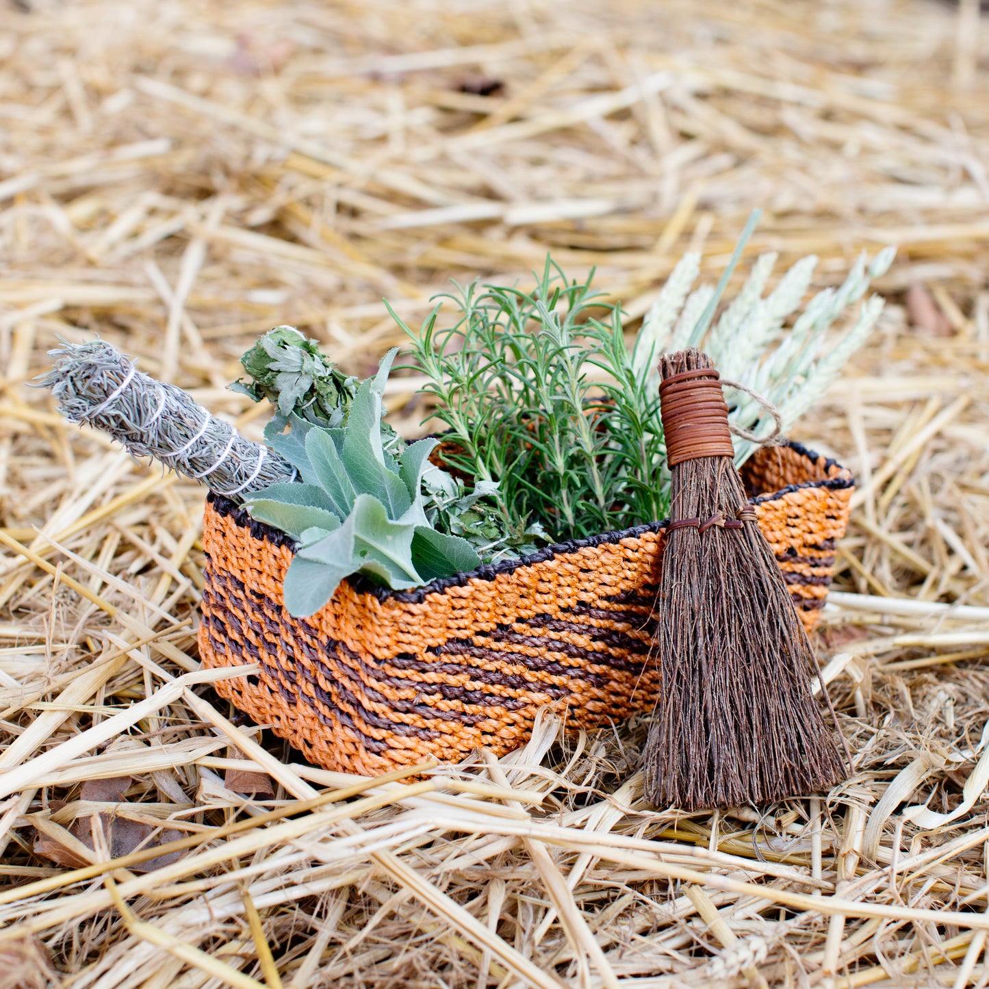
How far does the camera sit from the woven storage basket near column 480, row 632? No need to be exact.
The scene depth at the woven storage basket near column 480, row 632 is 65 cm.
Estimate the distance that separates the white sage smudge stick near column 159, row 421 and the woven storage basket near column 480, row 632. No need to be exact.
The Euclidean distance from the white sage smudge stick near column 159, row 421 to the woven storage basket near column 480, row 632 measures 18 cm.
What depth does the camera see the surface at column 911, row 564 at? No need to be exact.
The surface at column 911, row 564 lies at roughly 90 cm from the camera.
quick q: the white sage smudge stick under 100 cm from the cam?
yes
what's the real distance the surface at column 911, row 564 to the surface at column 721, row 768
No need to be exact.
Between the surface at column 911, row 564 and the surface at column 721, row 768, the distance is 32 cm.
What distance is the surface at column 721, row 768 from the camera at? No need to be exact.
The surface at column 721, row 768 appears at a camera distance of 64 cm.
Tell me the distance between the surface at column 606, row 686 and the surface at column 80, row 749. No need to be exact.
The actual distance between the surface at column 606, row 686 and the surface at column 80, row 749 is close to 26 cm.
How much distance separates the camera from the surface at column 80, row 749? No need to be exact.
As far as I can tell, the surface at column 80, row 749 is 65 cm from the camera.
